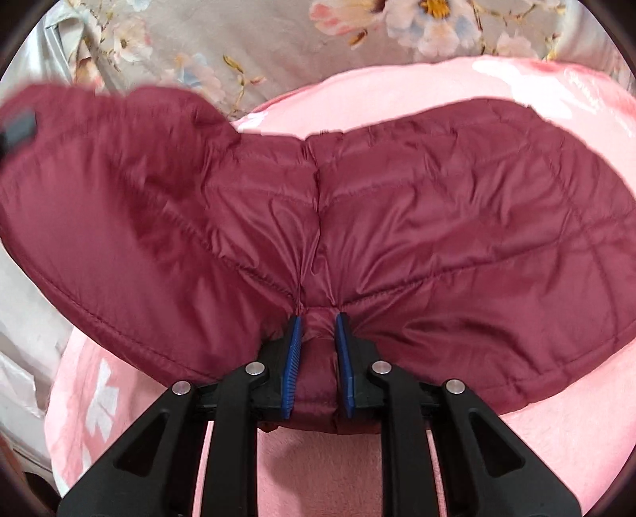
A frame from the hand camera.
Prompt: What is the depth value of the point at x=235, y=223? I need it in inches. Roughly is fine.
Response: 5 inches

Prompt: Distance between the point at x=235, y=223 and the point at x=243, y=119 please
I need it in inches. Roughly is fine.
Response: 22 inches

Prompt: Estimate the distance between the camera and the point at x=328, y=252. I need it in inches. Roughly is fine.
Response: 6 inches

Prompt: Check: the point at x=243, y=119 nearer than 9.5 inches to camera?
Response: No

